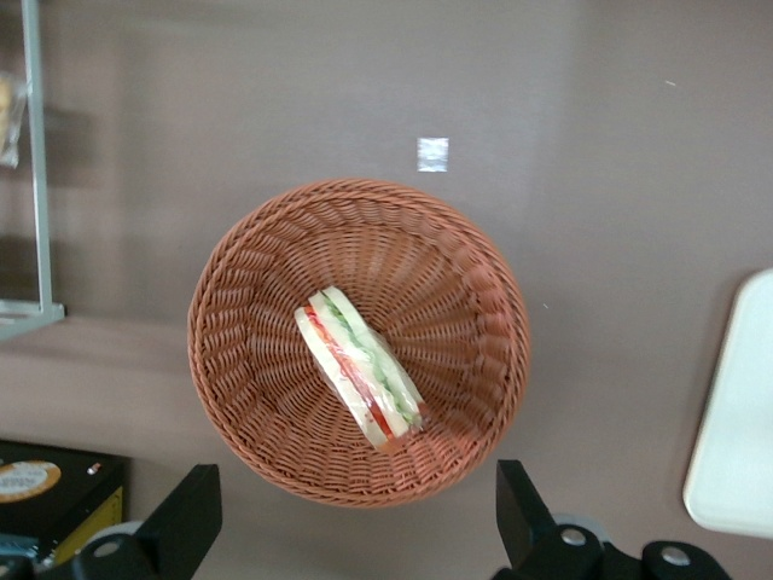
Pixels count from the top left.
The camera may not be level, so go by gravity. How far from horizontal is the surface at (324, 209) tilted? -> 63°
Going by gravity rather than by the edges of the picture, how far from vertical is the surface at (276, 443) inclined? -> 27°
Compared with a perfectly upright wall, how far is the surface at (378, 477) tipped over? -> 31°
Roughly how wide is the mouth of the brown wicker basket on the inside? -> 274 millimeters
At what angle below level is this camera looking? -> 81°
